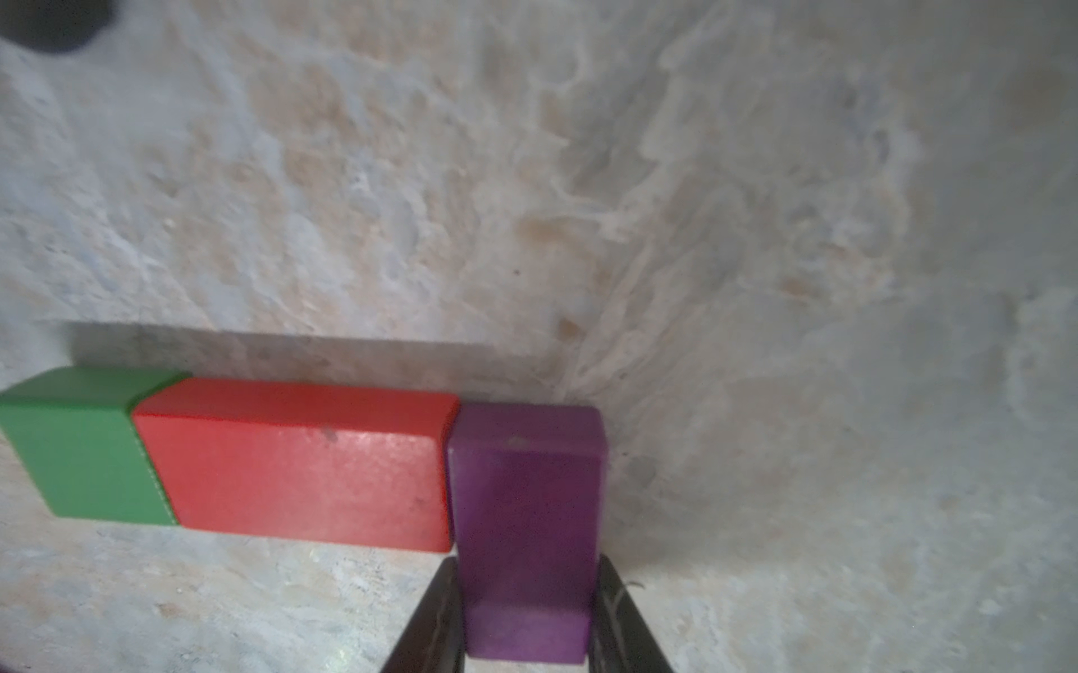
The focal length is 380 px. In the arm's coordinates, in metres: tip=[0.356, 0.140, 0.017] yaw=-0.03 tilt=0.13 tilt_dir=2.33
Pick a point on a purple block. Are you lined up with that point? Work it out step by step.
Purple block: pixel (524, 494)
Where the gripper would land: (527, 568)
Offset right in the picture: about 0.000 m
Offset up in the picture: about 0.033 m
Picture right, in the arm's axes = (cos(yaw), sin(yaw)) = (cos(-0.03), sin(-0.03)) = (1.000, -0.030)
Picture up, in the arm's axes = (-sin(yaw), cos(yaw)) = (0.030, 1.000)
Move = offset right * picture right + offset up * picture up = 0.000 * (1.000, -0.030) + 0.033 * (0.030, 1.000) = (0.001, 0.033) m
Goal = tip + move = (0.356, 0.140) + (0.001, 0.033) = (0.357, 0.173) m
Length of the move = sqrt(0.001^2 + 0.033^2) = 0.033 m
Lined up (within 0.02 m)? 0.033 >= 0.02, so no
